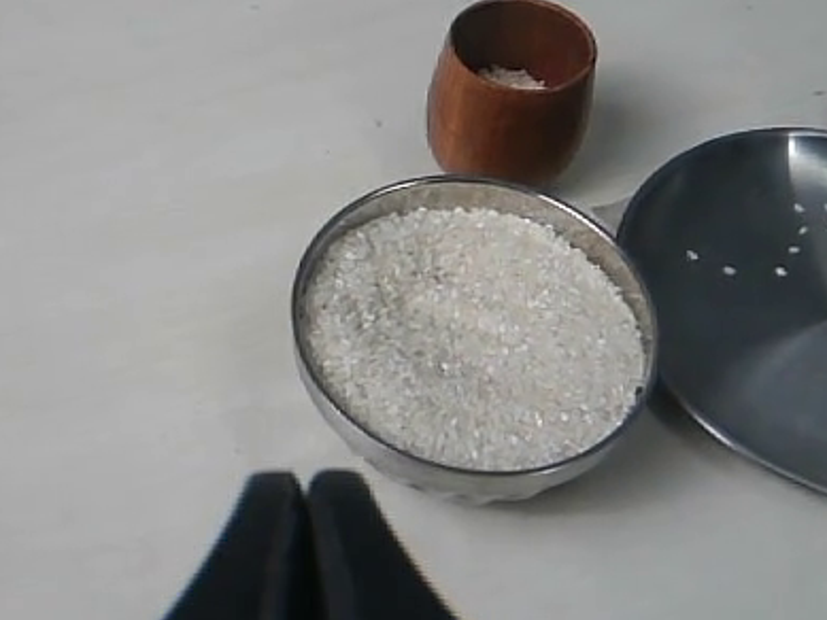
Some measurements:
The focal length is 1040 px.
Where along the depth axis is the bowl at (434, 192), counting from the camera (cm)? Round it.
44 cm
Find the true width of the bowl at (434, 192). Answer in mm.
136 mm
